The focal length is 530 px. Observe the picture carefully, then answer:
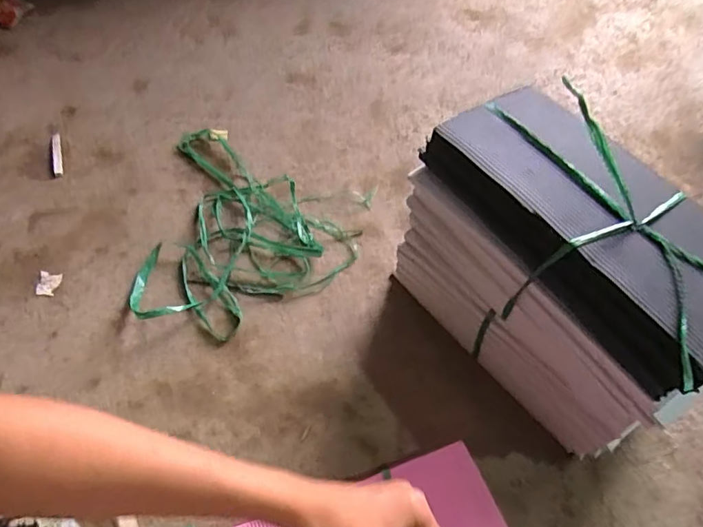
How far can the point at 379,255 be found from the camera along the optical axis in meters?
0.70

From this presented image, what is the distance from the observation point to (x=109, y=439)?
0.979 feet

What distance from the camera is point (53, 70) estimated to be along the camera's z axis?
2.839ft

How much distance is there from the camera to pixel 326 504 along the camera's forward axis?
0.33m

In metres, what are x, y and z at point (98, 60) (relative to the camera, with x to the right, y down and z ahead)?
(-0.426, -0.342, 0.874)

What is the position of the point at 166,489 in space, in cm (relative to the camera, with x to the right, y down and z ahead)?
(-10.9, 13.3, 30.5)

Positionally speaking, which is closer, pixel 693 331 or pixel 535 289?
pixel 693 331

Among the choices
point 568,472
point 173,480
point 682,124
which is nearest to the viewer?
point 173,480

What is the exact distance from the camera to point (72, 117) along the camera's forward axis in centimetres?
80.5

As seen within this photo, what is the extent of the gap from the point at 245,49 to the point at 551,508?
31.87 inches

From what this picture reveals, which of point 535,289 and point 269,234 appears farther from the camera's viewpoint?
point 269,234

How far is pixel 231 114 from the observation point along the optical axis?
82.0cm

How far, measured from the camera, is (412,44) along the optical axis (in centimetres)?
99.7

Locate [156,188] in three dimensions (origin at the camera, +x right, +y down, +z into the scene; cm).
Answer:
(-26.9, -10.4, 71.8)

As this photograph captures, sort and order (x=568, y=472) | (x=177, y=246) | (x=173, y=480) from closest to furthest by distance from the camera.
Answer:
(x=173, y=480) < (x=568, y=472) < (x=177, y=246)

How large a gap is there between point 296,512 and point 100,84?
0.77m

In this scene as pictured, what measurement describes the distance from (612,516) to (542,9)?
999 millimetres

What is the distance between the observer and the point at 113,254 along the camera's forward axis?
66.2 centimetres

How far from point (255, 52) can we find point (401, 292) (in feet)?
1.74

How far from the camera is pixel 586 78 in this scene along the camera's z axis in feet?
3.19

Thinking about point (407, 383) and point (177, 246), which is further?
point (177, 246)

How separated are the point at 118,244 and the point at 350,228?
30.3 cm

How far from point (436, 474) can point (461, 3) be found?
0.97 meters
